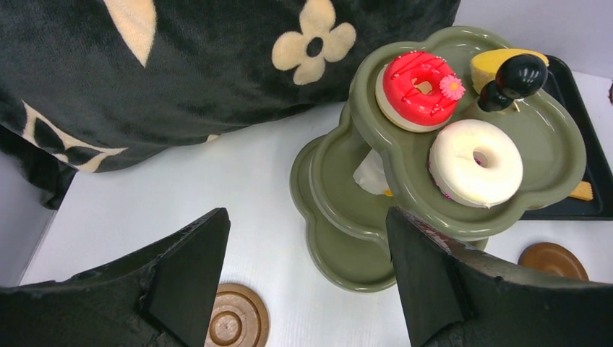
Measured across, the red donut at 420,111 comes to 64 mm.
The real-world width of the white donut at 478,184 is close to 67 mm.
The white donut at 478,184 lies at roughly 219 mm from the camera.
